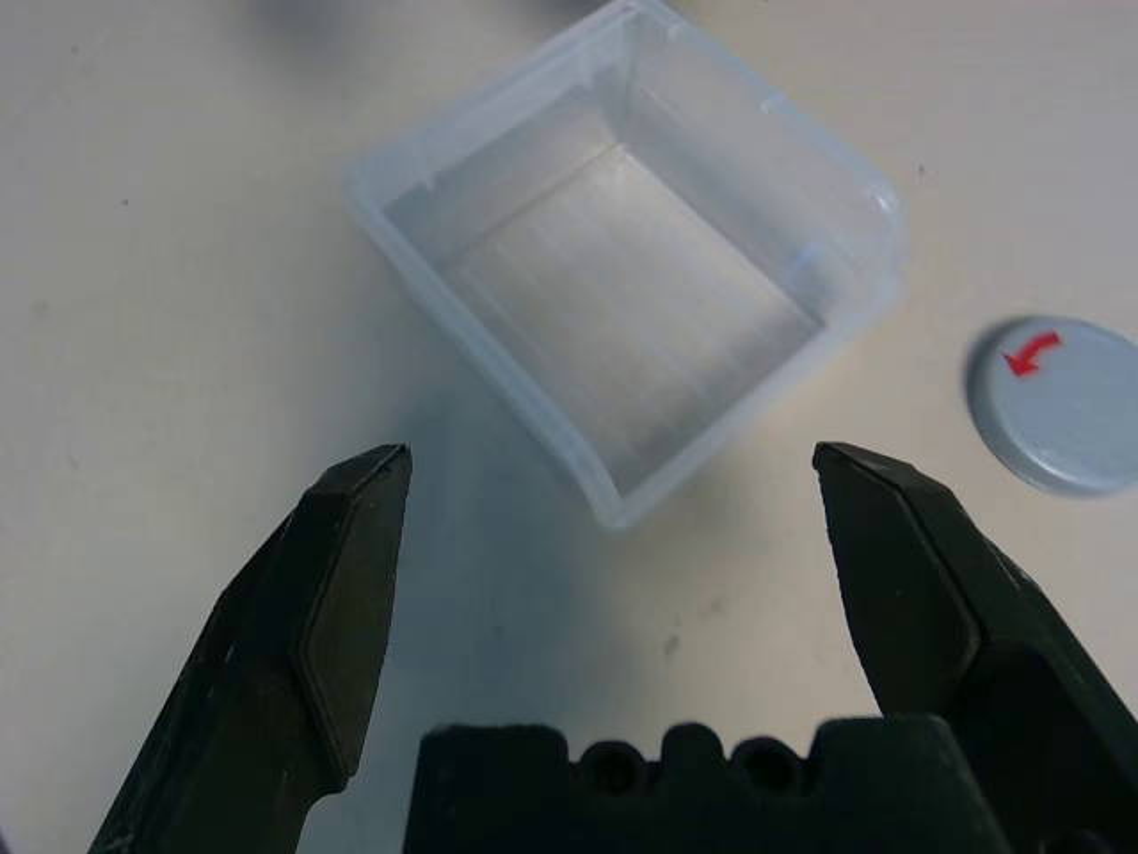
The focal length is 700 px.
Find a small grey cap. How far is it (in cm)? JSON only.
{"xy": [1053, 383], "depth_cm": 18.4}
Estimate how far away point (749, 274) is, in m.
0.213
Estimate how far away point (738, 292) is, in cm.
21.1
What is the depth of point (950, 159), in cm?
22.9
